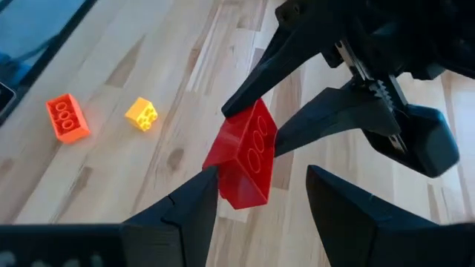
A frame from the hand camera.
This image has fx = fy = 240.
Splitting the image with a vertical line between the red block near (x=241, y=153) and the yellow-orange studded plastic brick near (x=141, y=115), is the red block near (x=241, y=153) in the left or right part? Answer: Right.
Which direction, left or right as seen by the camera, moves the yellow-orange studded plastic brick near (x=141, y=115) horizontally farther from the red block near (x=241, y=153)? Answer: Left.
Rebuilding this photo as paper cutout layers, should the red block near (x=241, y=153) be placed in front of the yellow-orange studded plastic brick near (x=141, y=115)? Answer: Yes.
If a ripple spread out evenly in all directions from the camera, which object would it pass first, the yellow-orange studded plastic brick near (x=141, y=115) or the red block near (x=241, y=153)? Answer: The red block.
